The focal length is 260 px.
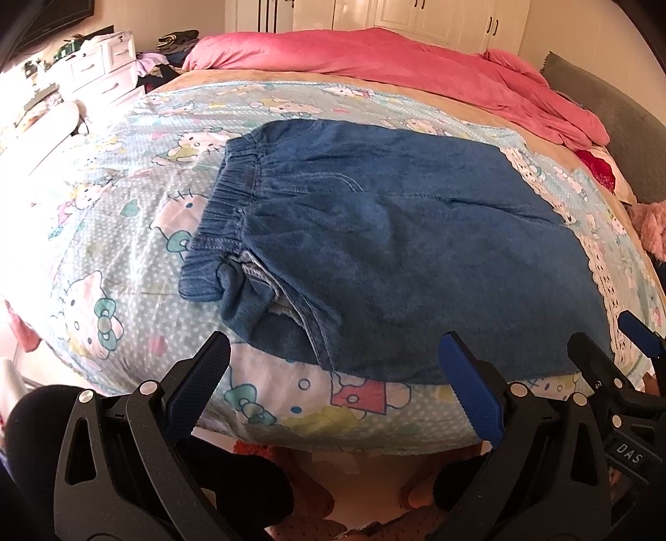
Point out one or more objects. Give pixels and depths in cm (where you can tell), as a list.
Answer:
- cartoon-cat bedsheet [104, 232]
- elastic waistband [224, 199]: 19.0 cm

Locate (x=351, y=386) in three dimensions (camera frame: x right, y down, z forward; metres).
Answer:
(0.012, 0.077, 0.151)

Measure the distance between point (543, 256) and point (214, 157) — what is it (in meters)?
0.398

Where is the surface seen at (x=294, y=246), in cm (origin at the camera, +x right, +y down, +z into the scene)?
(-2.6, -1.3, 17.1)

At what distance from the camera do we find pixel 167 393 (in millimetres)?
62

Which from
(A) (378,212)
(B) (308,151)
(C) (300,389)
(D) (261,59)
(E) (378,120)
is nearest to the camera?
(C) (300,389)

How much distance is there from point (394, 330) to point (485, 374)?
0.278ft

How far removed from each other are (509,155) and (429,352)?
451mm

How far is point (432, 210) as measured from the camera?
228 millimetres

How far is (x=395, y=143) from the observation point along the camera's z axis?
1.015ft

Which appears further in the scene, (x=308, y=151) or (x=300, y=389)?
(x=308, y=151)

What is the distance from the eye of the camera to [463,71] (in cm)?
58.8

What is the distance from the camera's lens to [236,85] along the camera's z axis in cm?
46.0

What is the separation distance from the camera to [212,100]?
39.3 cm

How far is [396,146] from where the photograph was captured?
305 millimetres

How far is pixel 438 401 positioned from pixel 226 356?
140 millimetres

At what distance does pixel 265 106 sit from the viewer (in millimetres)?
373

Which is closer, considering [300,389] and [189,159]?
[300,389]
